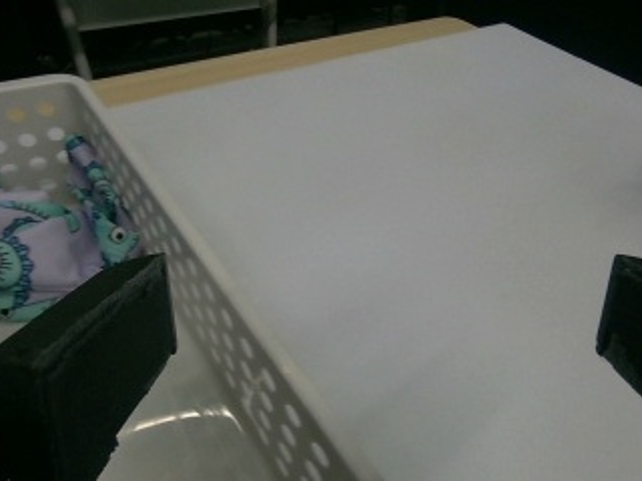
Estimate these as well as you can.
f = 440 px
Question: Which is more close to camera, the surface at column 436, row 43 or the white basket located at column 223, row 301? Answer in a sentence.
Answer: Comparing how far the surface at column 436, row 43 and the white basket located at column 223, row 301 are from the camera, the nearer is the white basket located at column 223, row 301.

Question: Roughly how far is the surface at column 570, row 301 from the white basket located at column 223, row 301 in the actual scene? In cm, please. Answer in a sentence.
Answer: The white basket located at column 223, row 301 lies at a distance from the surface at column 570, row 301 of about 24.1 centimetres.

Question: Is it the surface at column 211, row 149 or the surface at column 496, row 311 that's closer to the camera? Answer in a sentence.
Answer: Depth-wise, of the surface at column 211, row 149 and the surface at column 496, row 311, the nearer is the surface at column 496, row 311.

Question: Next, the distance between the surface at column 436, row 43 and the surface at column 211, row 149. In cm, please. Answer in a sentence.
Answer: The distance separating the surface at column 436, row 43 and the surface at column 211, row 149 is roughly 37.9 centimetres.

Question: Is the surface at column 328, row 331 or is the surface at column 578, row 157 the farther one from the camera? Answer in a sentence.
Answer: Comparing how far the surface at column 328, row 331 and the surface at column 578, row 157 are from the camera, the farther is the surface at column 578, row 157.

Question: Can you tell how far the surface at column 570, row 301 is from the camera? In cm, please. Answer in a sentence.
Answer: The photo places the surface at column 570, row 301 at a depth of 28.6 centimetres.

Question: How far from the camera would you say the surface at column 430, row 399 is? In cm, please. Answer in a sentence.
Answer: The z-distance from the camera to the surface at column 430, row 399 is 23.1 centimetres.

